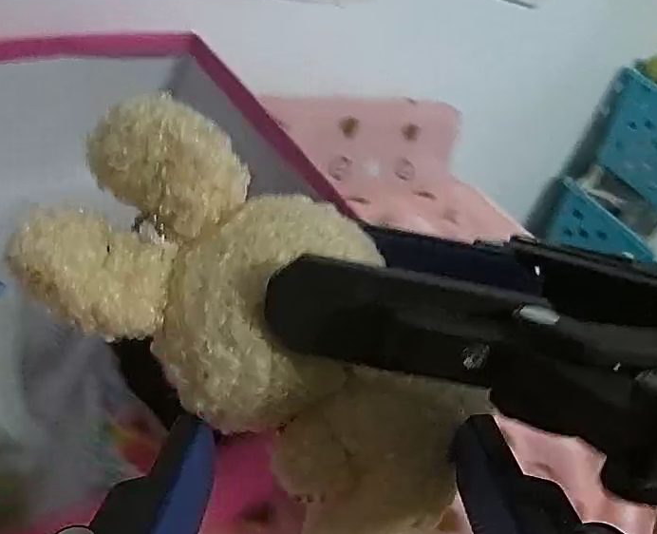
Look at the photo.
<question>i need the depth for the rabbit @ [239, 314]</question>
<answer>approximately 11.1 cm</answer>
